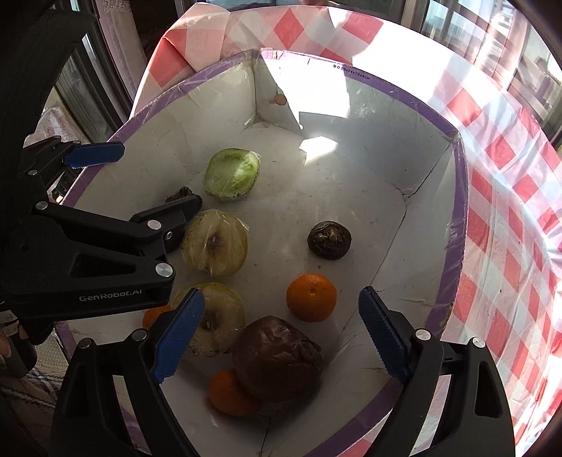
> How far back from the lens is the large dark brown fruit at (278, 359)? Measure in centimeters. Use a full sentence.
The large dark brown fruit at (278, 359) sits 12.0 cm from the camera.
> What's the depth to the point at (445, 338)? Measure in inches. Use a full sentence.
The camera sees the point at (445, 338) at a depth of 6.7 in.
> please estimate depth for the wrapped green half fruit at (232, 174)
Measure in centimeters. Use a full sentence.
The wrapped green half fruit at (232, 174) has a depth from the camera of 21.0 cm.
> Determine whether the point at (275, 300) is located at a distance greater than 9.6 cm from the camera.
Yep.
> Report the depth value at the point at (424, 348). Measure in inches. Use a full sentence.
Seen from the camera, the point at (424, 348) lies at a depth of 2.3 in.
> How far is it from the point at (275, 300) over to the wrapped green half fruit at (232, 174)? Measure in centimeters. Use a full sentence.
As the crow flies, the point at (275, 300) to the wrapped green half fruit at (232, 174) is 13.0 cm.
